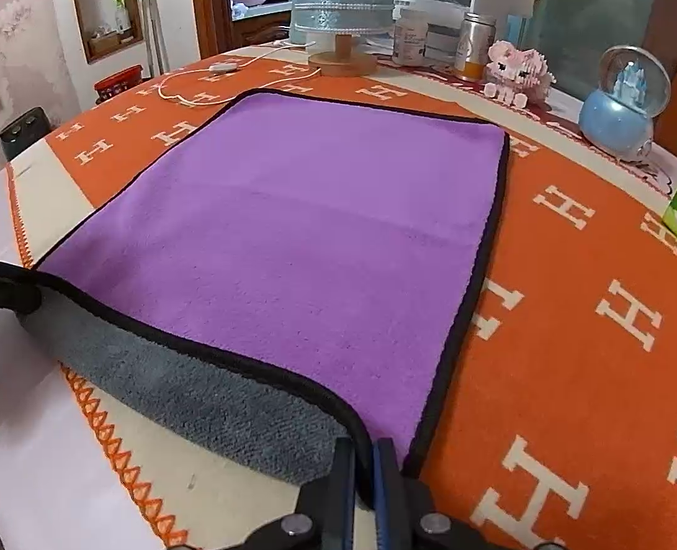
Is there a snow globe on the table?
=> Yes, a snow globe with a blue base stands on the table.
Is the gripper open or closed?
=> Closed, or nearly so.
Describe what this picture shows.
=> A gripper holds the edge of a purple and grey cloth with black trim, which lies on an orange and cream table covering with a pattern of H shapes, with a few ornaments and containers behind it.
Pixel (x=133, y=431) is how far from the camera? Report lengths in cm. Number only.
=> 14.9
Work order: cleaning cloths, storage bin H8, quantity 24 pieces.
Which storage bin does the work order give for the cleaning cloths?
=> Bin H8
